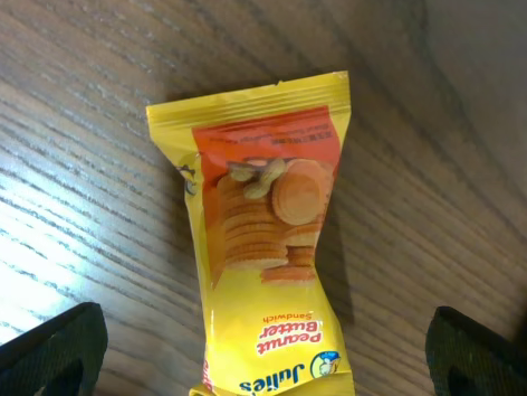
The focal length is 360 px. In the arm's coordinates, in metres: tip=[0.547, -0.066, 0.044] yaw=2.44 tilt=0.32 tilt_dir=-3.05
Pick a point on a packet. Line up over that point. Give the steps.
Packet: pixel (250, 142)
Where the gripper would land: (246, 286)
Error right in the picture: about 0.003 m
Error up in the picture: about 0.044 m
Picture right, in the arm's axes = (cos(yaw), sin(yaw)) = (cos(2.44), sin(2.44)) = (-0.764, 0.645)
Picture up, in the arm's axes = (-sin(yaw), cos(yaw)) = (-0.645, -0.764)
Move = error right * picture right + error up * picture up = 0.003 * (-0.764, 0.645) + 0.044 * (-0.645, -0.764) = (-0.031, -0.032) m
Goal = tip + move = (0.547, -0.066) + (-0.031, -0.032) = (0.516, -0.098) m
Length of the move = sqrt((-0.031)^2 + (-0.032)^2) = 0.045 m
Lined up to begin with (within 0.02 m)? 0.045 >= 0.02, so no
